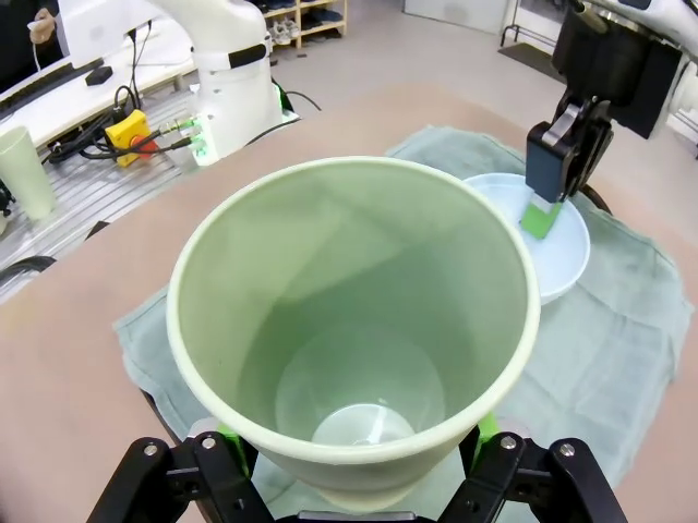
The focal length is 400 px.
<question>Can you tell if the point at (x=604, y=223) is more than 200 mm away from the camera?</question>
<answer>yes</answer>
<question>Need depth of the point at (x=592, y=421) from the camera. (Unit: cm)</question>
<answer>22.9 cm</answer>
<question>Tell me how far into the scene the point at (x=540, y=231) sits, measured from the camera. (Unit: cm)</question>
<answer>28.0 cm</answer>
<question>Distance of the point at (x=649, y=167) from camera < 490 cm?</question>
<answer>yes</answer>
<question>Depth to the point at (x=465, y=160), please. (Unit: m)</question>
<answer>0.389 m</answer>
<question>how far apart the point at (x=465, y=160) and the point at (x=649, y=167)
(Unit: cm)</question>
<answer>249.3 cm</answer>
